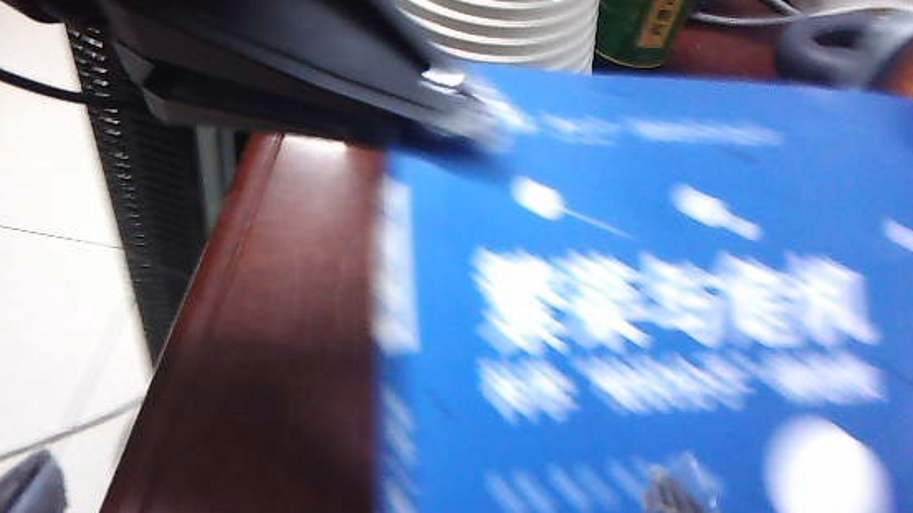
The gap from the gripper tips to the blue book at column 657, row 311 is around 89 millimetres.
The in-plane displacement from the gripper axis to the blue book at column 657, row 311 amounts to 59 millimetres to the right and 26 millimetres down.
